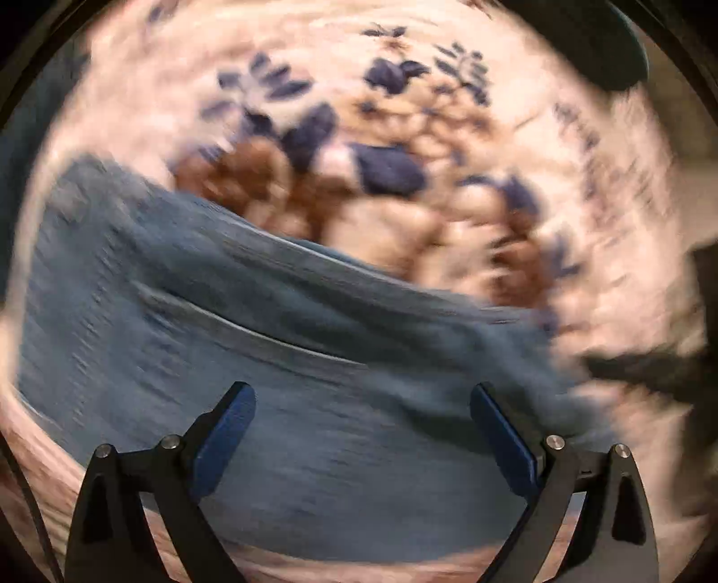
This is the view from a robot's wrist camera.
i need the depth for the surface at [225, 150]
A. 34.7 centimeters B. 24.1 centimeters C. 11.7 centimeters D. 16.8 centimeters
C
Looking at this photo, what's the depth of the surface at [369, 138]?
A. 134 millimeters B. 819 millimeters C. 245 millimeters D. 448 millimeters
A
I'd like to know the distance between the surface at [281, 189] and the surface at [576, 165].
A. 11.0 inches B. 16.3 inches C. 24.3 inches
A
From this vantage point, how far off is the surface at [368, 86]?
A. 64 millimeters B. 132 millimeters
B
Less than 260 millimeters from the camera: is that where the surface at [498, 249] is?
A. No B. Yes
B
